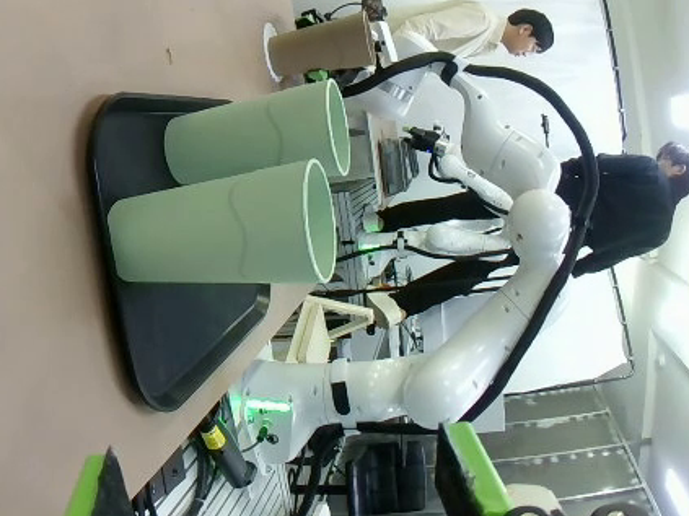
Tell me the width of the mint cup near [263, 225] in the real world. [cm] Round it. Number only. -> 7
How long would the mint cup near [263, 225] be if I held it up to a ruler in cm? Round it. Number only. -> 16
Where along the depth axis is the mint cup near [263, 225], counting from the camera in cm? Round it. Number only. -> 37
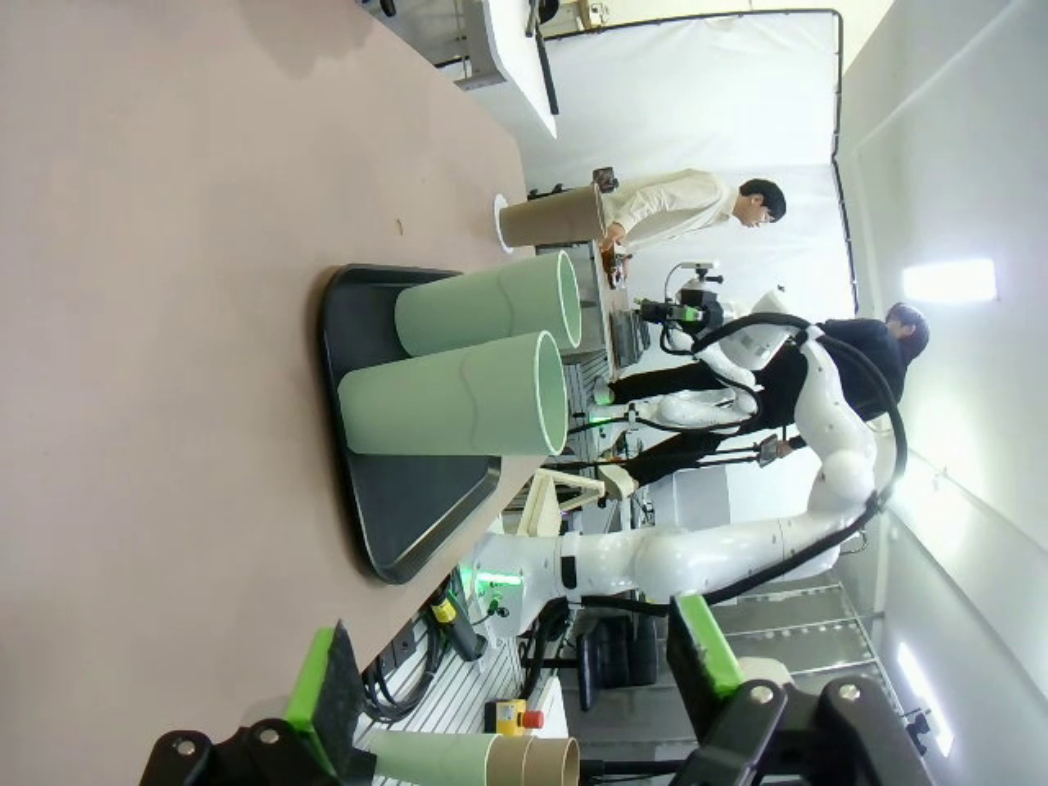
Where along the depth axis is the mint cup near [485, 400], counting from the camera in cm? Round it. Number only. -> 37
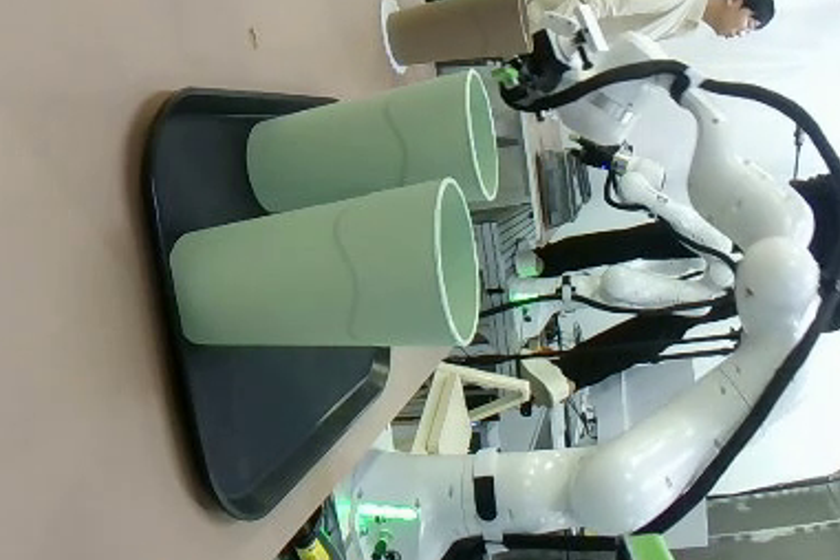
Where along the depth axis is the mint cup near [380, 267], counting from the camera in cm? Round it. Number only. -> 37
